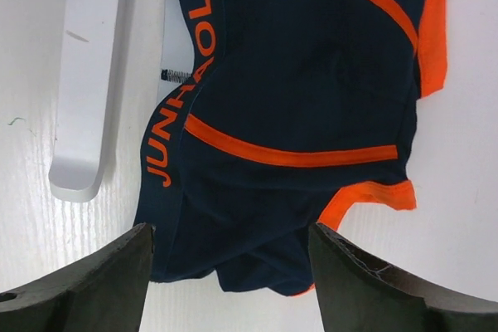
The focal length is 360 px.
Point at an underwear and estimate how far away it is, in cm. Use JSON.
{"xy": [277, 143], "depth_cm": 22.2}
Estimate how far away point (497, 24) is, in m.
0.25
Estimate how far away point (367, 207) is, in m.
0.28
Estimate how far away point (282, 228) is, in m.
0.24
